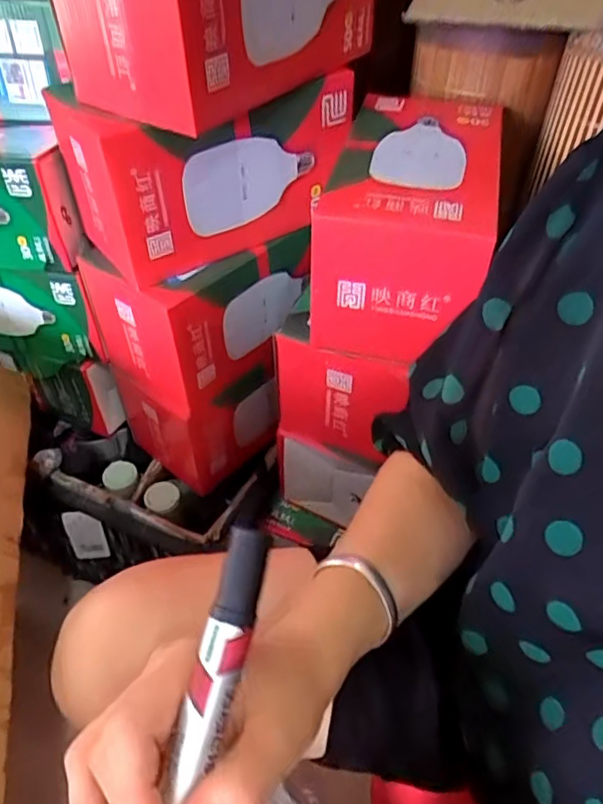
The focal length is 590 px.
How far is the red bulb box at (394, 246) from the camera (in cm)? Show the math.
Edges: (405, 98), (405, 365)
True span ~ 23.7 cm
Span in the image = 365 - 98 = 267 px
Distance from the camera = focal length * true span / span in the image = 590 * 23.7 / 267 = 52.4 cm
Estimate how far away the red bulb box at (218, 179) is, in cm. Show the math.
Edges: (55, 136), (352, 119)
True span ~ 26.6 cm
Span in the image = sqrt((352 - 55)**2 + (136 - 119)**2) = 297 px
Distance from the camera = focal length * true span / span in the image = 590 * 26.6 / 297 = 52.8 cm
